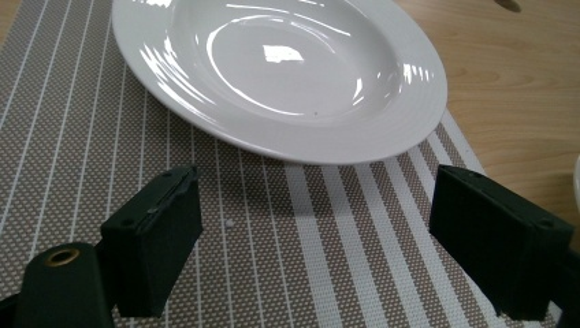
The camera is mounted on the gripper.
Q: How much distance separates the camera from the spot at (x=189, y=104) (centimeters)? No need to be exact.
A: roughly 13 cm
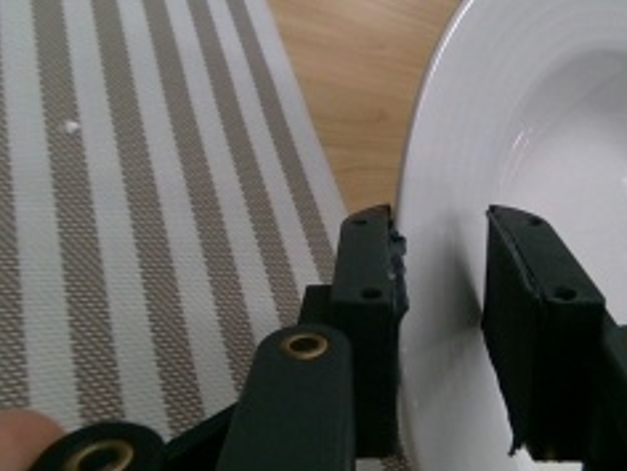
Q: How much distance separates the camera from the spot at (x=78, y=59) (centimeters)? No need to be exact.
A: roughly 23 cm
